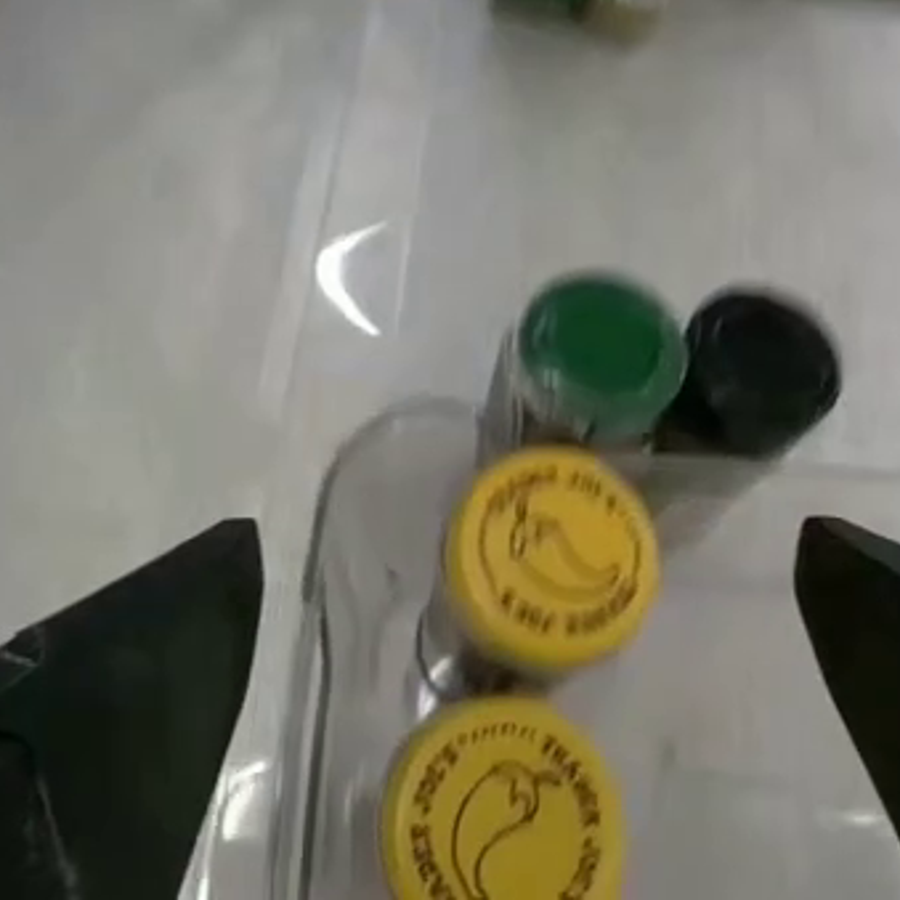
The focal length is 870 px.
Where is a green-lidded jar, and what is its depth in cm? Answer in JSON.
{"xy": [593, 343], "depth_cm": 22.4}
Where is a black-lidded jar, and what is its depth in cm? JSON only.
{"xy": [760, 367], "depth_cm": 23.0}
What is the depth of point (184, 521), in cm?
30.2
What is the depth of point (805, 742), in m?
0.293
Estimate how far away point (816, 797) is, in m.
0.285
